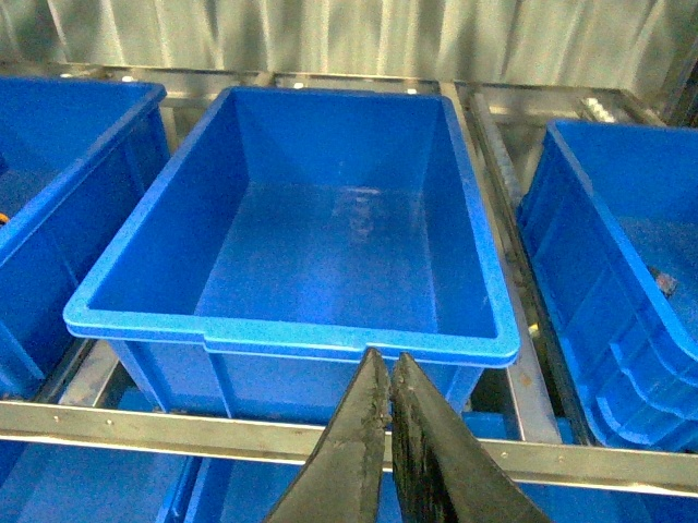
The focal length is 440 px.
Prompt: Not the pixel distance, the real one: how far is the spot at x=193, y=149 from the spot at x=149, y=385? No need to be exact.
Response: 28cm

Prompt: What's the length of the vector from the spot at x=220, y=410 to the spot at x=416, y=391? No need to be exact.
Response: 39cm

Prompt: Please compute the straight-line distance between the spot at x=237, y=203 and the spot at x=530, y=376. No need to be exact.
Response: 50cm

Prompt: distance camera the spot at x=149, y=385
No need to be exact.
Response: 39cm

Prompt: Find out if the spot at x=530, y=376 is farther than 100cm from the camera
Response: nope

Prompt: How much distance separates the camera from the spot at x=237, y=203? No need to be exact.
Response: 71cm

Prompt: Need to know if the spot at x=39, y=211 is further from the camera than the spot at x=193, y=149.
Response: nope

